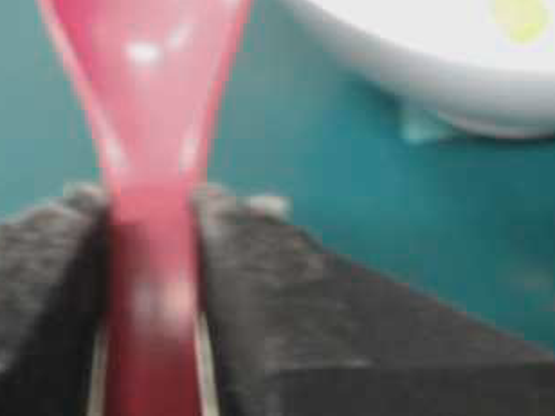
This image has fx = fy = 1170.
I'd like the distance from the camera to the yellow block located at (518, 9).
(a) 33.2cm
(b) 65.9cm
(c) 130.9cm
a
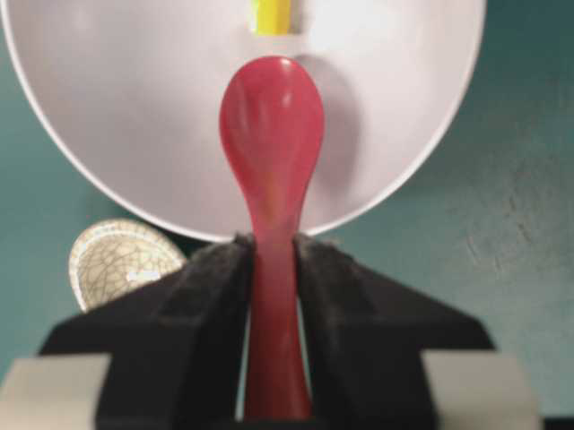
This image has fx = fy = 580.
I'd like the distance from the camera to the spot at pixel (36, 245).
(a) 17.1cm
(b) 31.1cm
b
